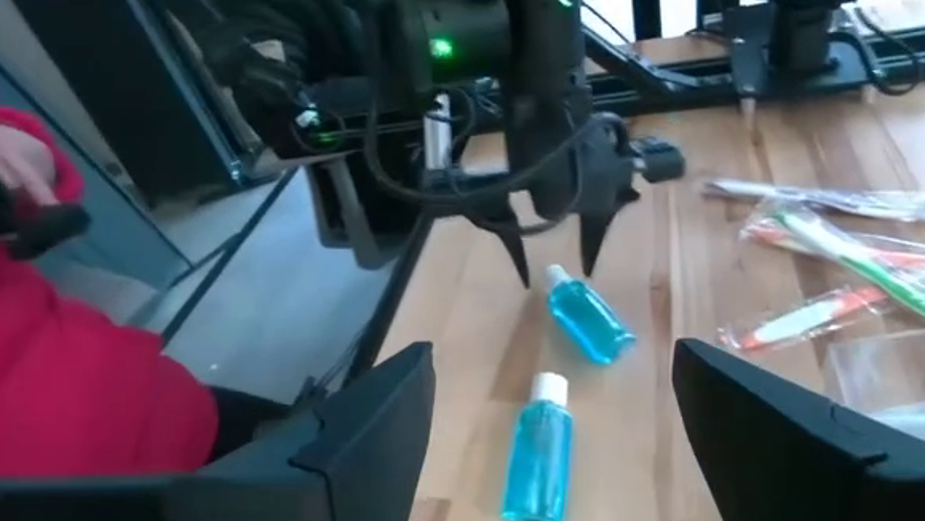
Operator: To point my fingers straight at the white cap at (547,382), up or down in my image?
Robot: Move down in the image.
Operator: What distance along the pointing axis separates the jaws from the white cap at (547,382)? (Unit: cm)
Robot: 19.1 cm more.
